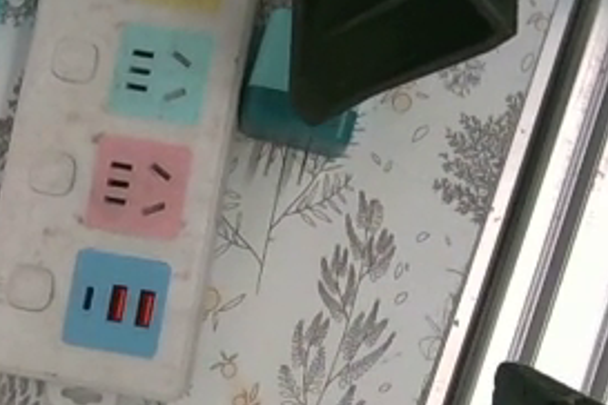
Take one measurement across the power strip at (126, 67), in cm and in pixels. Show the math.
True size ≈ 7.7 cm
Endpoints: (31, 48), (239, 90)
Apparent size = √((239 - 31)² + (90 - 48)²) = 212 px
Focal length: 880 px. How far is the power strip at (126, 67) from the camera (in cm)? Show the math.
Depth = focal length · true size / apparent size = 880 · 7.7 / 212 = 32.0 cm
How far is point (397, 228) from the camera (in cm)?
33.6
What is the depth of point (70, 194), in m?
0.311
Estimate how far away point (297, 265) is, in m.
0.336
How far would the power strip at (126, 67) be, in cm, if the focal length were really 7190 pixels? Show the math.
Depth = focal length · true size / apparent size = 7190 · 7.7 / 212 = 261.1 cm
